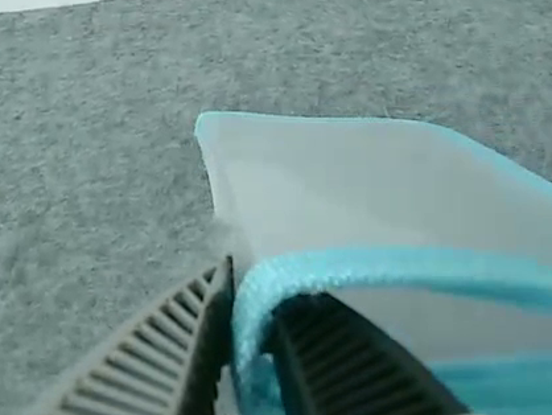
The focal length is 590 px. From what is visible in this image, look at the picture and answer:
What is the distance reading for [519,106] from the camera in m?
0.315

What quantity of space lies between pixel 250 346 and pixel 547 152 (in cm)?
23.2

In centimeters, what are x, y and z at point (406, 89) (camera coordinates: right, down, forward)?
(7.3, -6.6, 32.9)

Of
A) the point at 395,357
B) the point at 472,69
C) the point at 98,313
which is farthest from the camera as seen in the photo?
the point at 472,69

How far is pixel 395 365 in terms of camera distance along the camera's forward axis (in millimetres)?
96

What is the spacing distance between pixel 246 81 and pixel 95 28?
0.119m

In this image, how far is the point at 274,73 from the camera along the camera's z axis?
347 mm

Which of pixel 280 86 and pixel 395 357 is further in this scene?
pixel 280 86

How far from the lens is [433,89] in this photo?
0.327m

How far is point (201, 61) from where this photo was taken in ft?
1.180

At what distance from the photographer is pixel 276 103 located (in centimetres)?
32.9

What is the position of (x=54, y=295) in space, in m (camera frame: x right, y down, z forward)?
(-0.096, 0.038, 0.268)

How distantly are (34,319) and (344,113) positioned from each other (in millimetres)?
180

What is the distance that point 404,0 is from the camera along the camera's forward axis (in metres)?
0.381

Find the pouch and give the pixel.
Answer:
[411,212]

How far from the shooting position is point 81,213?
295 millimetres

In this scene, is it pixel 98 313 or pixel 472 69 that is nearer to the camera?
pixel 98 313

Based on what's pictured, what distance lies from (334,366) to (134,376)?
0.104ft
